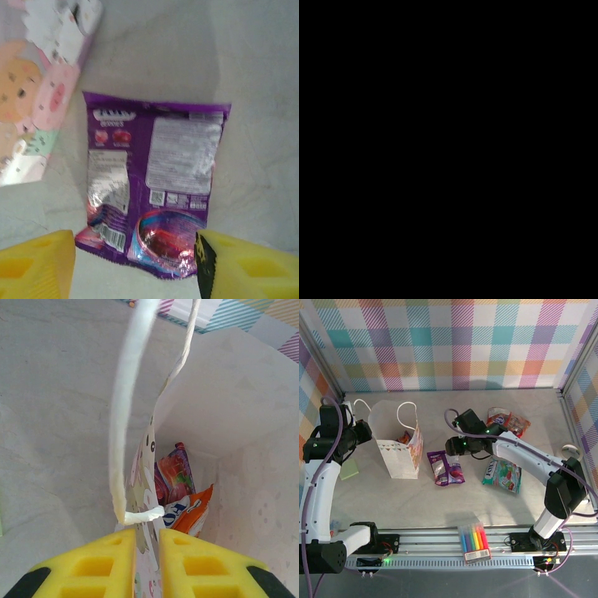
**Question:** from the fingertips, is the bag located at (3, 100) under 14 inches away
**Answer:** Yes

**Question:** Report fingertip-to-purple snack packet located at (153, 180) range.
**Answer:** About 4.6 inches

